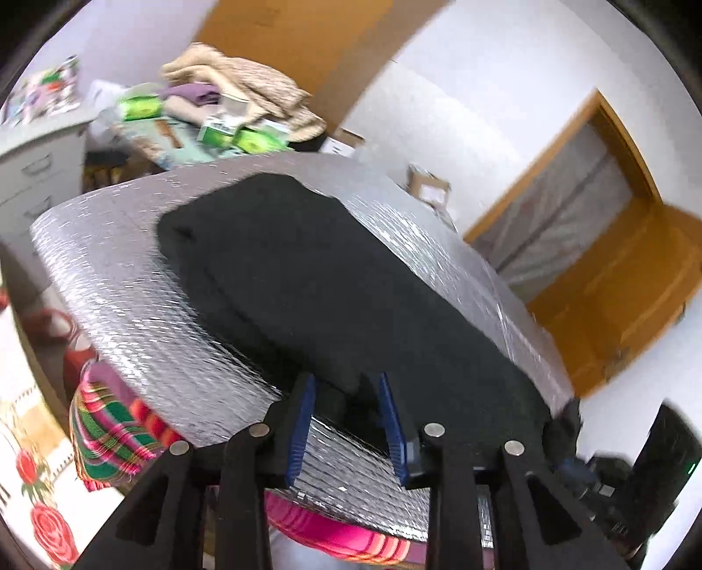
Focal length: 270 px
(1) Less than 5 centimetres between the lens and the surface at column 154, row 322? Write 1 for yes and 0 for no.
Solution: 0
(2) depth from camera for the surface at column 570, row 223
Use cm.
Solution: 135.5 centimetres
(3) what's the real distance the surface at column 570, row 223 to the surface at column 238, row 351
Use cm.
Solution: 213.2 centimetres
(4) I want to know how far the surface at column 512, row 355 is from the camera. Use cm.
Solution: 36.4 centimetres
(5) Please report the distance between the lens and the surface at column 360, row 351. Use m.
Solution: 0.154 metres
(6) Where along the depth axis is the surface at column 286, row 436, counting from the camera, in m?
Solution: 0.073 metres
